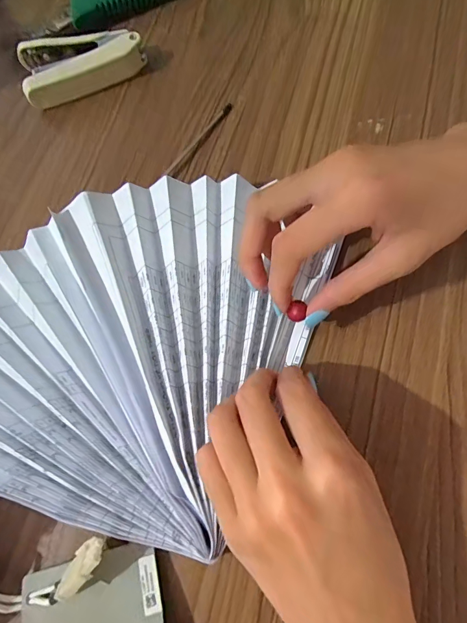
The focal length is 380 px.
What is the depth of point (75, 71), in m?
0.271
